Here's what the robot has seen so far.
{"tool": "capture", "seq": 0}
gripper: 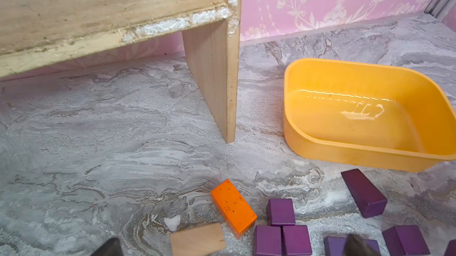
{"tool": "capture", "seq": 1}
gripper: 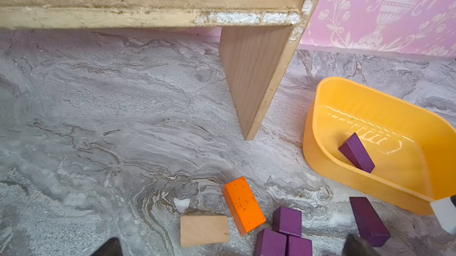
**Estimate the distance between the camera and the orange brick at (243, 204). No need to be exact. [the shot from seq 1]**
28 centimeters.

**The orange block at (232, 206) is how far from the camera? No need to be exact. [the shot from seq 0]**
28 centimeters.

